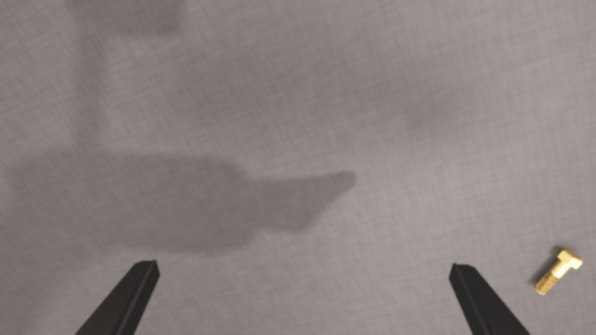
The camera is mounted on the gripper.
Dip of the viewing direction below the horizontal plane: 66 degrees
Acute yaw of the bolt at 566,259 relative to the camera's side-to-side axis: 68 degrees
